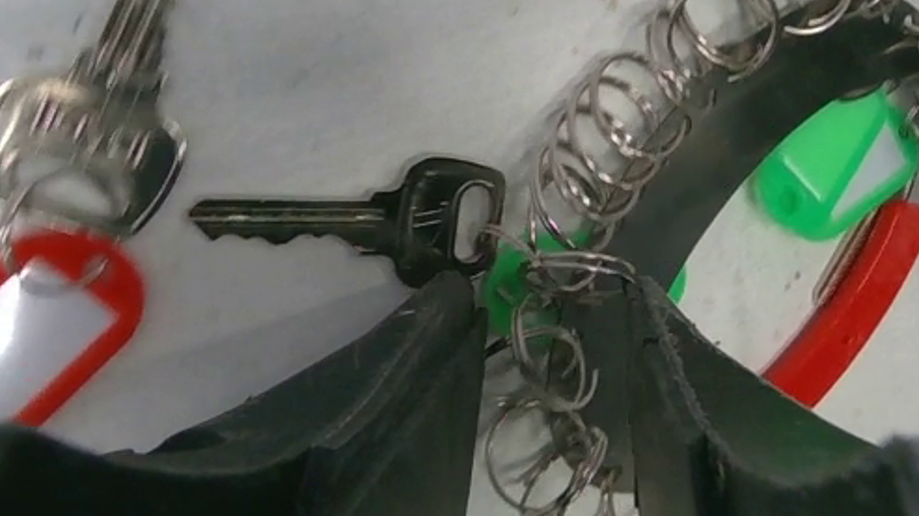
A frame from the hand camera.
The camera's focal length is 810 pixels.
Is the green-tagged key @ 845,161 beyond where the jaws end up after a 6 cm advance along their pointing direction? no
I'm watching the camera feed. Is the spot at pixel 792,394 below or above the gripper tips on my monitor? The spot at pixel 792,394 appears below the gripper tips in the shot.
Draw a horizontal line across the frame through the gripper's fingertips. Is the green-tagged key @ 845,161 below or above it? The green-tagged key @ 845,161 appears above the gripper's fingertips in the frame.
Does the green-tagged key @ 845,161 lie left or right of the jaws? That's right.
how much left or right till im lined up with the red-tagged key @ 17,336 7.5 cm left or so.
